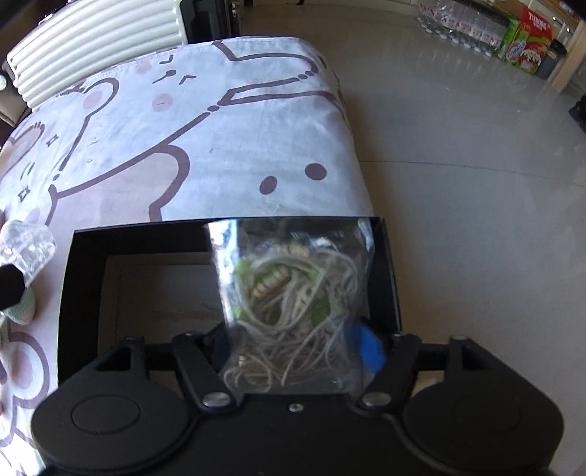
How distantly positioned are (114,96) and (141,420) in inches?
13.23

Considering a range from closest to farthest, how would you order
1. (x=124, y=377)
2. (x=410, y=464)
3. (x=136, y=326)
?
(x=410, y=464) < (x=124, y=377) < (x=136, y=326)

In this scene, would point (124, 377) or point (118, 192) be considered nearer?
point (124, 377)

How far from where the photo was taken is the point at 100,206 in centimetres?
18.1

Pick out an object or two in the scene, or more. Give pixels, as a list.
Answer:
- black box [84, 256]

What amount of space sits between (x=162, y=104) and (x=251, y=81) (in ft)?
0.302

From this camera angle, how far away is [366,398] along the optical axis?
54 mm

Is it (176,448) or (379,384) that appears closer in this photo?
(176,448)

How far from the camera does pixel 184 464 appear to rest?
3.4cm

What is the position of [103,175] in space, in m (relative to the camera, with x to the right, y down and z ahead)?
(-0.173, -0.067, 0.190)

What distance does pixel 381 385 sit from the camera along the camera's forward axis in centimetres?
5.9

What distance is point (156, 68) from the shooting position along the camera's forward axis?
0.236 meters

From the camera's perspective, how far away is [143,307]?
0.189m

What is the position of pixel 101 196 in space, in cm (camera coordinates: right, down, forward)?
(-16.7, -4.6, 18.4)

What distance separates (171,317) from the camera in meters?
0.185

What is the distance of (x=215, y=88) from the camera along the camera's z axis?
0.217 m

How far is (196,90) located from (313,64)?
0.399 feet

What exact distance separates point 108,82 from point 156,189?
22.8 centimetres
